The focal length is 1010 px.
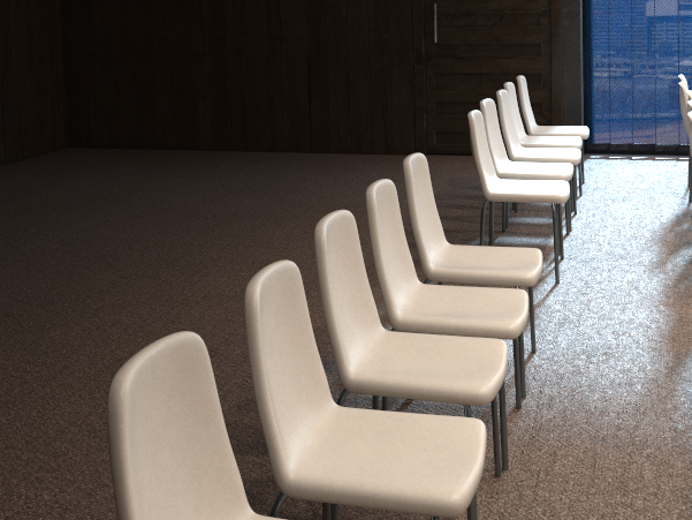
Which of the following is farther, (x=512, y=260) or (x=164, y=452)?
(x=512, y=260)

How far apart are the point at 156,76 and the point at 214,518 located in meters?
8.72

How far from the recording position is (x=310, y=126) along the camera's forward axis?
1009 centimetres

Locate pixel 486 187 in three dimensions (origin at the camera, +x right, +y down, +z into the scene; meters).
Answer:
(0.77, -0.40, 5.61)

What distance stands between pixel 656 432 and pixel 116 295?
2954 mm

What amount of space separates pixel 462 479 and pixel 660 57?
7.59 meters

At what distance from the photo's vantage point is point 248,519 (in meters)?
2.29

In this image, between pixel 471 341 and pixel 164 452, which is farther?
pixel 471 341

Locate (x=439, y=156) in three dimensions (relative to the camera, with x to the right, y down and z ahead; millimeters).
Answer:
(903, -993, 9775)

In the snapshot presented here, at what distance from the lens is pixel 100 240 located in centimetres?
679

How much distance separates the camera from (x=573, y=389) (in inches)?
166

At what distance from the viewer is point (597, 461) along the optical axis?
11.8 feet

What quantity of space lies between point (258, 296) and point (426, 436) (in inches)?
23.4

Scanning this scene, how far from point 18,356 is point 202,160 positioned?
17.5 feet

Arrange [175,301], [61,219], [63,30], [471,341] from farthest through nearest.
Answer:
[63,30], [61,219], [175,301], [471,341]

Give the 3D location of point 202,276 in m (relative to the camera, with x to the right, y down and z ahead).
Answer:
(-0.82, 0.09, 5.90)

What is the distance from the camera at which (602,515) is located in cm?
327

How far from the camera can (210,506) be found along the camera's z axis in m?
2.23

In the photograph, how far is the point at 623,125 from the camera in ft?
31.1

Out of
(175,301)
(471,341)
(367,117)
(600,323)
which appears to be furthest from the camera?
(367,117)

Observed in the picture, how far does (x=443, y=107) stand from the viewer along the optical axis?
382 inches

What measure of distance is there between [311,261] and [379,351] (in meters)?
2.87

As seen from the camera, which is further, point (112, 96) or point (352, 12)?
point (112, 96)
